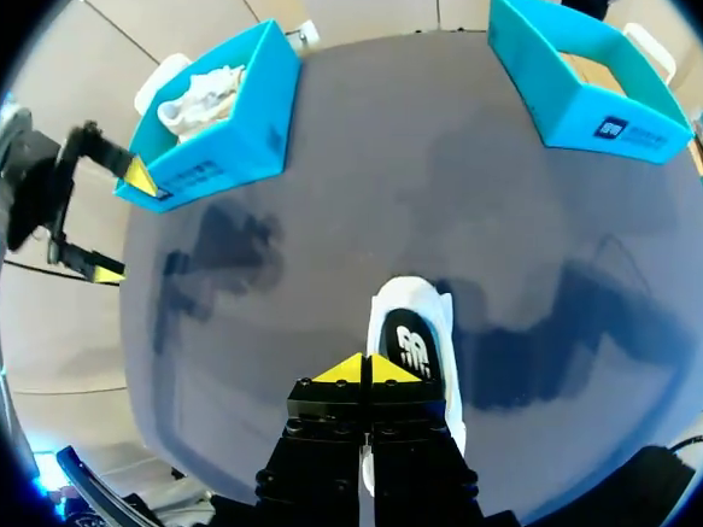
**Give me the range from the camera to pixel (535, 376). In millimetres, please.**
~232 mm

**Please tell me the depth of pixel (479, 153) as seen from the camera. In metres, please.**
~0.294 m

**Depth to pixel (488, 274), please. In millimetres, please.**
~271 mm

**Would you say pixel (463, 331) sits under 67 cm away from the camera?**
yes

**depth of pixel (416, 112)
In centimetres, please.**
~32.9 cm

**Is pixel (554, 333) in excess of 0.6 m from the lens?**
no

